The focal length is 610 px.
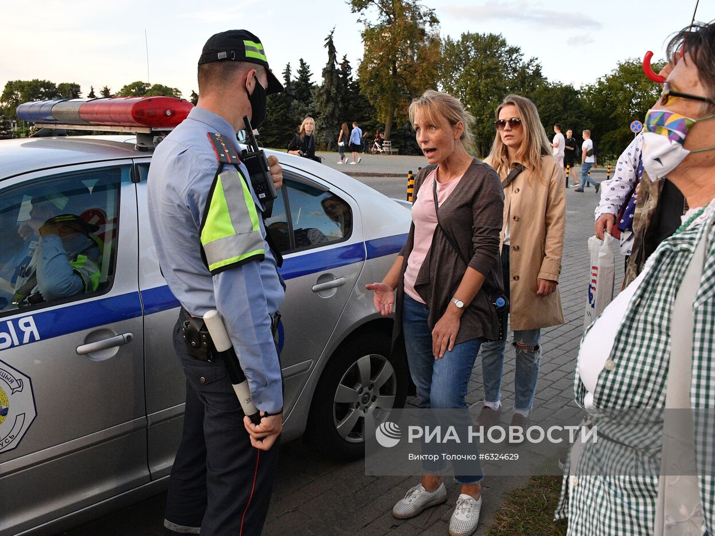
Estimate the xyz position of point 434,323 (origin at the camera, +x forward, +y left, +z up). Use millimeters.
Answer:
(2845, -358, -257)

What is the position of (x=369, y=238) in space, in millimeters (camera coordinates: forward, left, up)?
(3542, -69, 173)

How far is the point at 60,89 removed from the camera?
5765 millimetres

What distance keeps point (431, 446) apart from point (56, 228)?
6.60 ft

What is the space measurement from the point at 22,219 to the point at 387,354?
2.02 meters

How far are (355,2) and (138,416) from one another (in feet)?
169

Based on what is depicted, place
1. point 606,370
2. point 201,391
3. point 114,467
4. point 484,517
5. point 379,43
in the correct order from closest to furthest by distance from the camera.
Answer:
point 606,370
point 201,391
point 114,467
point 484,517
point 379,43

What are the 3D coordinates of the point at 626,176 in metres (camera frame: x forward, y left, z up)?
(3.20, -1.42, 0.48)

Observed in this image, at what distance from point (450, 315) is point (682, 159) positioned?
1.46 metres

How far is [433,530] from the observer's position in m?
2.98

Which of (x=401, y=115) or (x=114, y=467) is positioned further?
(x=401, y=115)

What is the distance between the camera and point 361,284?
341 centimetres

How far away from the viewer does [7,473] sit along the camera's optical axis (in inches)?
86.9

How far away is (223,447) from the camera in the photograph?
2.09m

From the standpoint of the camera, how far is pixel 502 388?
180 inches

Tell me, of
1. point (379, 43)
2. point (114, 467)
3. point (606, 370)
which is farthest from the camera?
point (379, 43)

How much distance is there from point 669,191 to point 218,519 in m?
2.20

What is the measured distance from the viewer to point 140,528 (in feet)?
9.91

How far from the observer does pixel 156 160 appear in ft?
6.77

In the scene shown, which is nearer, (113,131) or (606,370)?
(606,370)

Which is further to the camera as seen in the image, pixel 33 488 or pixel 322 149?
pixel 322 149

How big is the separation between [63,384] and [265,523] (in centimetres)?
127

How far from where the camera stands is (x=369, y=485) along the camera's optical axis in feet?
11.1
